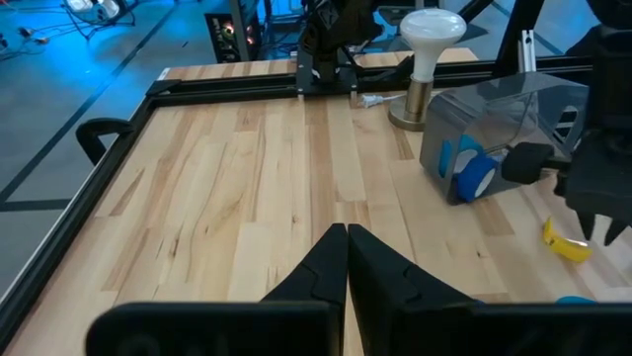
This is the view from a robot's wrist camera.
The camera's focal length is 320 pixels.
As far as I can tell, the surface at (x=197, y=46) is 3113 mm from the camera.
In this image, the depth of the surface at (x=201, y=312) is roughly 35 mm.
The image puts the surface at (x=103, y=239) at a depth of 428 mm.
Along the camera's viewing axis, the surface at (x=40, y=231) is 1560 mm out.
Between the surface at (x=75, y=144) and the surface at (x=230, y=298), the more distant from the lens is the surface at (x=75, y=144).
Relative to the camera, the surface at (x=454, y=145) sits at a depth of 397 mm.
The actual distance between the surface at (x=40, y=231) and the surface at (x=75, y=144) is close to 735 mm.
